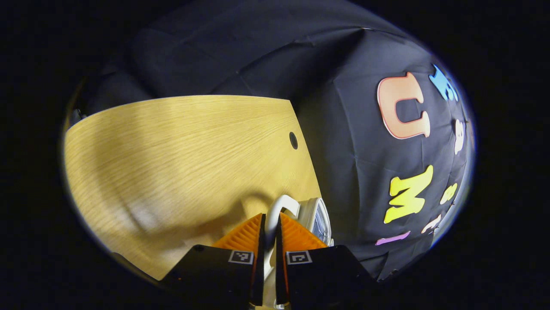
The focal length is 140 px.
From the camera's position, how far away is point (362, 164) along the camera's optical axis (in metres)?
0.430

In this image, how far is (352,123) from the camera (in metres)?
0.387

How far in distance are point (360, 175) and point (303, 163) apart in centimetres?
26.3

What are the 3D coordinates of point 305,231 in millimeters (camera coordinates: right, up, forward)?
(26, -70, 95)

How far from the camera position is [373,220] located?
1.629 ft

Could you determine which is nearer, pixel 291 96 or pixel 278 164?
pixel 278 164

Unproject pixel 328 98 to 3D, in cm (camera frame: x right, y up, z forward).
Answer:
(17.5, 21.4, 38.3)

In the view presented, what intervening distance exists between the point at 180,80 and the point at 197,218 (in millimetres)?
498

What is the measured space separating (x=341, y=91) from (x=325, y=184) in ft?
1.332

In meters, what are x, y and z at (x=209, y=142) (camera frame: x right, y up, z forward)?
(-0.066, 0.017, 0.128)

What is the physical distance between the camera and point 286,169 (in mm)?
282

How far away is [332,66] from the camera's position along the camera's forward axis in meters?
0.319

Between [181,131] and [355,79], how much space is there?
0.481m

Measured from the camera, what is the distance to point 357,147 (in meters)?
0.413

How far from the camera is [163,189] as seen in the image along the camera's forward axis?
0.077m

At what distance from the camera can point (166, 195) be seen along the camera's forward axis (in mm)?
78

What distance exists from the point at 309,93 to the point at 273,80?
137mm

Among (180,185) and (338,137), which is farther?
(338,137)

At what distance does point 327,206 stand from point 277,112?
52.5cm

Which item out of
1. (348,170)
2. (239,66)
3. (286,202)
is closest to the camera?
(286,202)

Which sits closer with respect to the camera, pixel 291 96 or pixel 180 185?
pixel 180 185

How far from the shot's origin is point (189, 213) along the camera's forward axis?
0.299 feet

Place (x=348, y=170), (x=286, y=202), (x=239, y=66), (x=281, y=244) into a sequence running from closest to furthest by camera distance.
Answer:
(x=281, y=244) < (x=286, y=202) < (x=239, y=66) < (x=348, y=170)
